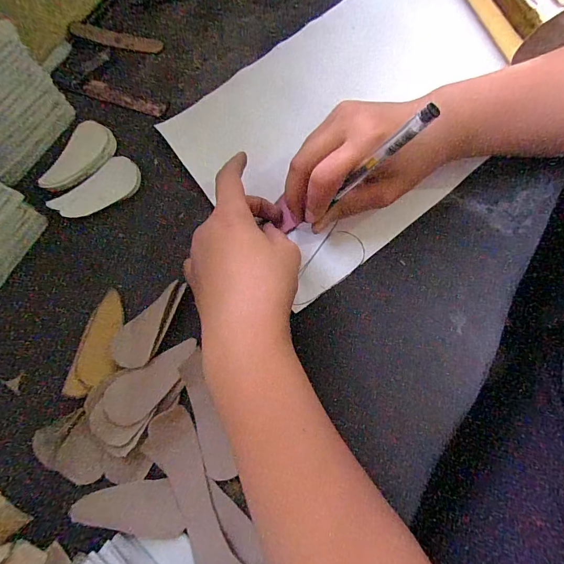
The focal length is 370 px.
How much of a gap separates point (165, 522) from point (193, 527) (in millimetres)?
18

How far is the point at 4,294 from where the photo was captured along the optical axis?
0.294 metres

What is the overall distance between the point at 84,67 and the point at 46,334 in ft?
0.816

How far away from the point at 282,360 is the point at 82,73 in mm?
331

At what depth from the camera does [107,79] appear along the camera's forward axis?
0.345 meters

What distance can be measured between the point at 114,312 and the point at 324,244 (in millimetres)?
168

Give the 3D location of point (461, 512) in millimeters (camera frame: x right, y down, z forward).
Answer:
(111, 142, 229)

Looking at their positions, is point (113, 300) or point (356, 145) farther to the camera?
point (113, 300)

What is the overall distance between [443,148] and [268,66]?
18.6cm

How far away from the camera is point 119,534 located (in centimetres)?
22.7

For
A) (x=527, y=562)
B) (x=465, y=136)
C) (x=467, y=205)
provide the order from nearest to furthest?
(x=527, y=562), (x=465, y=136), (x=467, y=205)

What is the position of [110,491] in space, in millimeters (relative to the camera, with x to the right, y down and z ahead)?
(-110, 134, 237)

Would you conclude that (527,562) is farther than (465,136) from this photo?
No

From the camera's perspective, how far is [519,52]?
301 millimetres

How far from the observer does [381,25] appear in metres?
0.356

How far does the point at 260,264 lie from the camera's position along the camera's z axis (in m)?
0.217

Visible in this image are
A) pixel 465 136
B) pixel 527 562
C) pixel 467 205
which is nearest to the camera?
pixel 527 562

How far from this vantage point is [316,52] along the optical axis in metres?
0.350

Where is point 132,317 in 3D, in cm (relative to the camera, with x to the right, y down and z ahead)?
(-11.2, 2.7, 27.7)

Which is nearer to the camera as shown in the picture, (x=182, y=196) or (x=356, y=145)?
(x=356, y=145)

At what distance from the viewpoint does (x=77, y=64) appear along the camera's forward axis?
0.345 meters

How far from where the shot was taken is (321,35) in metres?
0.350

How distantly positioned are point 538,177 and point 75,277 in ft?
1.215
